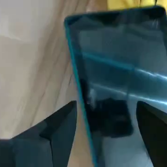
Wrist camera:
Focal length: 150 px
**Question:** Tell me the up/down offset of the tablet near <129, 69> relative to the end effector's line of sight in the wrist image. I need it in centimetres. Round it. Write numbers in words.
**Answer:** two centimetres up

**Question:** Project the fingertip-to-tablet near <129, 69> vector onto the approach axis: how long is it (centimetres)? Round it. Write numbers in words.
**Answer:** three centimetres

